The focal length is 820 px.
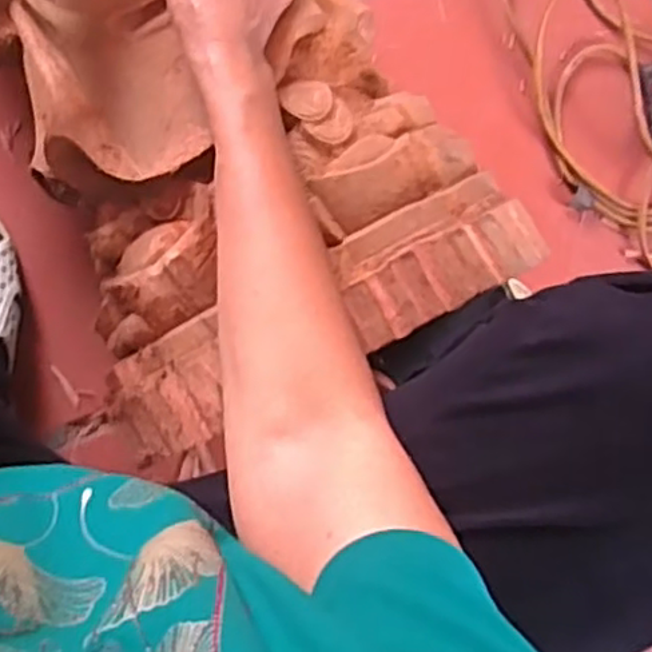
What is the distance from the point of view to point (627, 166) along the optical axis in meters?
0.68

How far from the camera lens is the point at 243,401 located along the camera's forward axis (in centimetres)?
39.8

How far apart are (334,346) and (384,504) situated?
8.8 centimetres

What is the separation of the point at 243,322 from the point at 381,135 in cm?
17.0

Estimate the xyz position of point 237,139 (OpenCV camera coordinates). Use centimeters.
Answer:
(-4.7, -10.0, 42.9)

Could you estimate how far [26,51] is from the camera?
53.0cm

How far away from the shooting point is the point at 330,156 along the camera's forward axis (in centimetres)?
48.9

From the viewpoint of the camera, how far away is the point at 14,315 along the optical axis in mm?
658

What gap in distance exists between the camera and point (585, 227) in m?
0.69

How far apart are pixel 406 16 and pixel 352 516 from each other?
0.49 meters

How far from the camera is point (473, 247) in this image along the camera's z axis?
18.50 inches

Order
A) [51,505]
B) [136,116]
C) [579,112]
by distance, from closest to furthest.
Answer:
[51,505] → [136,116] → [579,112]

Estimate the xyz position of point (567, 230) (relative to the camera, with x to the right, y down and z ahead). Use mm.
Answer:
(207, -83, 693)

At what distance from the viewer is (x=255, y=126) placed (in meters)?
0.43

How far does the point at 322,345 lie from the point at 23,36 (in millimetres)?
316

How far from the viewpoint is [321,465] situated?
0.36 m

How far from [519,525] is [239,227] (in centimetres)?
20.0

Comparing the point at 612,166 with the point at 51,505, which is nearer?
the point at 51,505

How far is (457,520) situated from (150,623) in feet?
0.41

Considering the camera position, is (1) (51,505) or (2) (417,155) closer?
(1) (51,505)

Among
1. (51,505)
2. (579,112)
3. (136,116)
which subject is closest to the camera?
(51,505)

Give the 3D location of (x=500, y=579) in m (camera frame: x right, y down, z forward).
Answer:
(0.068, 0.096, 0.331)

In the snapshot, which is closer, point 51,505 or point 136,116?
point 51,505
